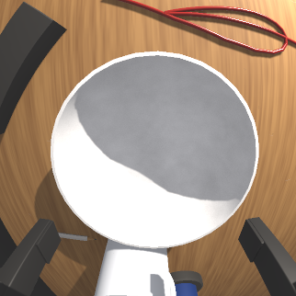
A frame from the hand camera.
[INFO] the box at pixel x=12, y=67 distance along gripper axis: 76 millimeters
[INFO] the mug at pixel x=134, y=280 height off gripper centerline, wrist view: down by 85 millimeters
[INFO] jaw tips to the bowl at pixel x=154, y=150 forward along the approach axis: 105 millimeters
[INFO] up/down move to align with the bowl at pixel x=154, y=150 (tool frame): up by 15 millimeters
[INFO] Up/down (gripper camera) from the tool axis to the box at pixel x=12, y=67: up
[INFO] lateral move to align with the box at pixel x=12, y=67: left by 135 millimeters
